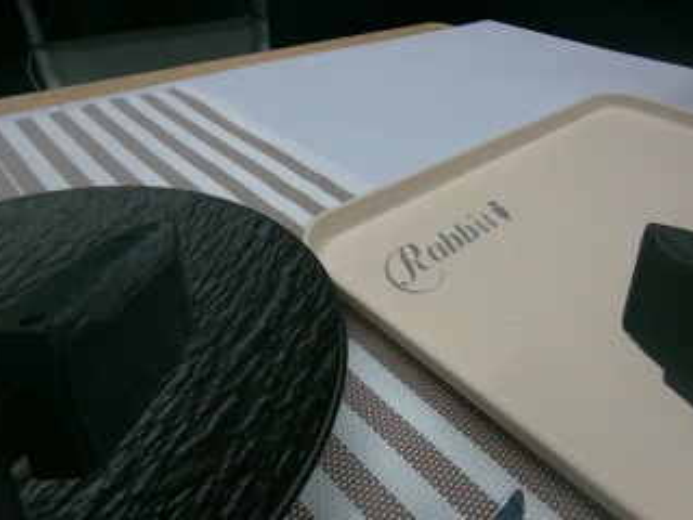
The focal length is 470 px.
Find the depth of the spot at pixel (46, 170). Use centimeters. 29.6 centimeters.
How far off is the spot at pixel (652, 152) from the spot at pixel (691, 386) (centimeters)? About 35.1 centimeters apart.
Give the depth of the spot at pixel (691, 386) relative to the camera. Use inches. About 2.8 inches.
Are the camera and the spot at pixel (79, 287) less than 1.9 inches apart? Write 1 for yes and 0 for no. 0
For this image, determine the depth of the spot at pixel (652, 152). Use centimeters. About 35.2 centimeters from the camera.
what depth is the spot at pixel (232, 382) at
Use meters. Roughly 0.164 meters from the viewpoint.
